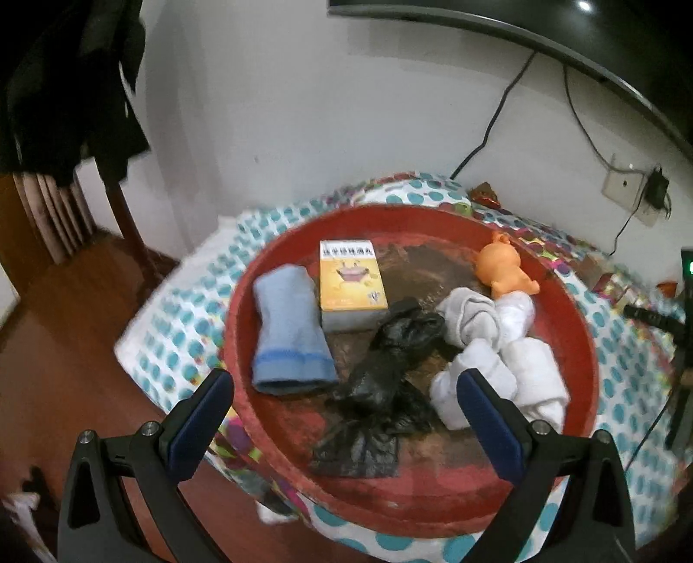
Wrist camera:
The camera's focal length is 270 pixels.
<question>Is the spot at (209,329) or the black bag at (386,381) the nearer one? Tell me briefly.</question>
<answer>The black bag at (386,381).</answer>
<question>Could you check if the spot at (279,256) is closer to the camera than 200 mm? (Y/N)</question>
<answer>N</answer>
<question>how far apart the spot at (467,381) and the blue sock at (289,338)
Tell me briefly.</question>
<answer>Somewhere around 108 mm.</answer>
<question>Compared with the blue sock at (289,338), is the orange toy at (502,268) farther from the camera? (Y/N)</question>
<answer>Y</answer>
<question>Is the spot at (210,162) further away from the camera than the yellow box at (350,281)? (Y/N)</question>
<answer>Y</answer>
